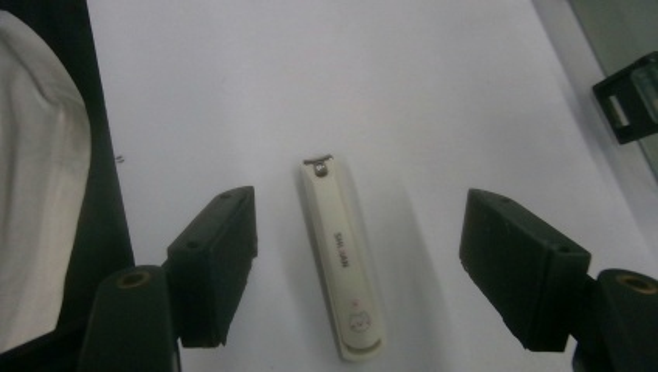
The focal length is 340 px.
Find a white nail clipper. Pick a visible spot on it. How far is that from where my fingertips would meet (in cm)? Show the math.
Where the fingertips would meet: pixel (355, 205), depth: about 11.2 cm
White nail clipper: pixel (353, 303), depth: about 11.3 cm
Forward = object depth - fingertip depth = 11.3 - 11.2 = 0.1 cm
Right of the fingertips: about -0.1 cm
Down from the fingertips: about 3.3 cm
Total distance = sqrt(forward^2 + right^2 + down^2) = sqrt(0.1^2 + (-0.1)^2 + 3.3^2) = 3.3 cm
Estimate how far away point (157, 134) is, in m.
0.133
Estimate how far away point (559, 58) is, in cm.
14.4
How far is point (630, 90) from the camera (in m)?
0.123
